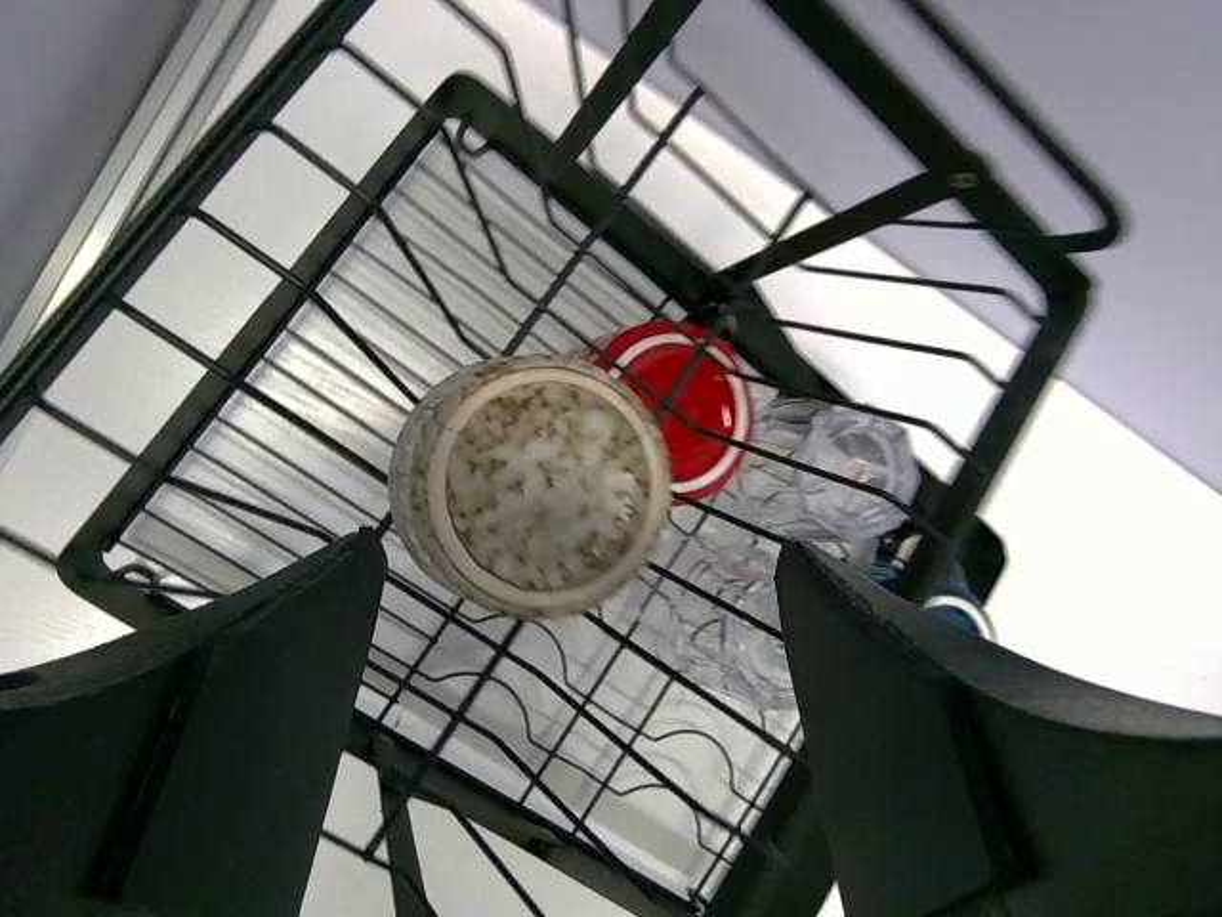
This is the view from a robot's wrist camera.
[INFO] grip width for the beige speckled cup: 6.9 cm
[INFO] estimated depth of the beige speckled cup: 18.1 cm
